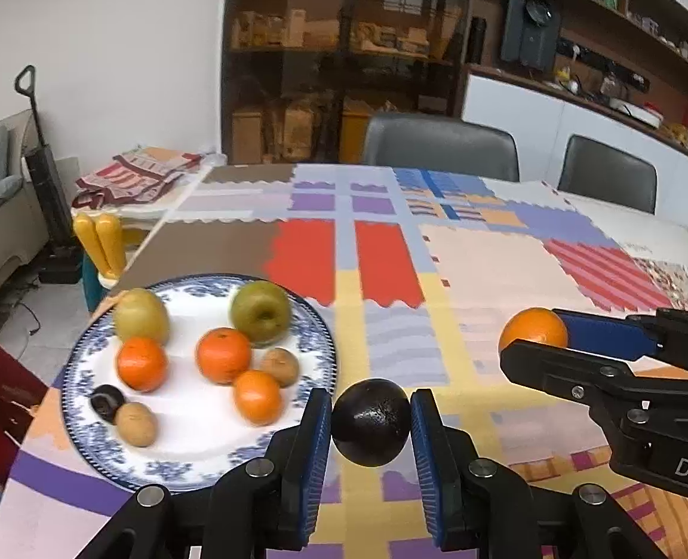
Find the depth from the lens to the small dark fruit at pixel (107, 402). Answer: 19.5 centimetres.
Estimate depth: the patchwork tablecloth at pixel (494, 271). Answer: 40.3 centimetres.
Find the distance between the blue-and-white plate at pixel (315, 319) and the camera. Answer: 29.5 centimetres.
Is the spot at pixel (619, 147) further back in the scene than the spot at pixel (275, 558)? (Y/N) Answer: Y.
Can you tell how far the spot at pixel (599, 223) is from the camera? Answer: 60.0 centimetres.
